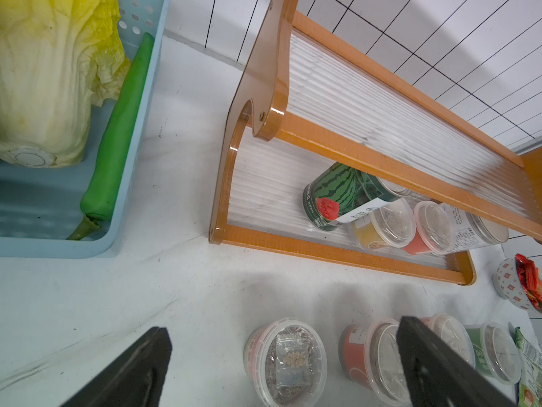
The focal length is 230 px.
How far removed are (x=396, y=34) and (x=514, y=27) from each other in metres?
0.194

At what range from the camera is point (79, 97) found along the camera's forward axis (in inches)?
7.74

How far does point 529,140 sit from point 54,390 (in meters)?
0.981

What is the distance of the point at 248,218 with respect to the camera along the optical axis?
29.7cm

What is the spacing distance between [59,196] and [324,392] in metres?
0.343

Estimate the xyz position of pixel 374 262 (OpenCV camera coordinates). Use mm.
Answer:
(155, 82, 345)

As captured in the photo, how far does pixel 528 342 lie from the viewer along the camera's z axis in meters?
0.517

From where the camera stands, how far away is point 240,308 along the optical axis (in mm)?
254

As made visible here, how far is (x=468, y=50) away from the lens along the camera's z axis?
40.7cm

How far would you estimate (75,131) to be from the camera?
0.623 feet

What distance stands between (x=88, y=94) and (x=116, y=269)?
156mm

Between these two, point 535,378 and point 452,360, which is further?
point 535,378

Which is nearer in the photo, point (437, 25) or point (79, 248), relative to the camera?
point (79, 248)

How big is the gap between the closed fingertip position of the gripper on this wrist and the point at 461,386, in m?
0.064

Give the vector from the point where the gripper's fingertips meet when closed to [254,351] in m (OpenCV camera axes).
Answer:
(-0.013, 0.074, 0.110)

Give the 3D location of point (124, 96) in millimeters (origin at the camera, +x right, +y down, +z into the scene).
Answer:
(-155, -107, 239)

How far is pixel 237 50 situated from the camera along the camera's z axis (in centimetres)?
39.0

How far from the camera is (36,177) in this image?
20.8 cm

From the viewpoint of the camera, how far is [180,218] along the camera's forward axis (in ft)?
0.844

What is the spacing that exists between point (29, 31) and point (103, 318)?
0.745 feet

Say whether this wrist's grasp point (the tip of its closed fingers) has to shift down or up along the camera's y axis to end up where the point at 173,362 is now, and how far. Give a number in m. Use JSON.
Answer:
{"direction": "down", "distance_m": 0.087}

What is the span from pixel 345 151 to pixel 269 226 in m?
0.159

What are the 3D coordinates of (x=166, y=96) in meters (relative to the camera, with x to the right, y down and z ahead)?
(-0.141, -0.135, 0.302)

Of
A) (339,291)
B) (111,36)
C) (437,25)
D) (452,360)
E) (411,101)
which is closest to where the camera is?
(452,360)

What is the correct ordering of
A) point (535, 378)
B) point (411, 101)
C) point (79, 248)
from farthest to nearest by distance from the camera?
point (535, 378) > point (411, 101) > point (79, 248)

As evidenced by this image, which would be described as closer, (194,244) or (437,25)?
(194,244)

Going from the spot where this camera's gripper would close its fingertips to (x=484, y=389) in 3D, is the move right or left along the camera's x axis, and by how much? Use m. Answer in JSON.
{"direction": "right", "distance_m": 0.064}
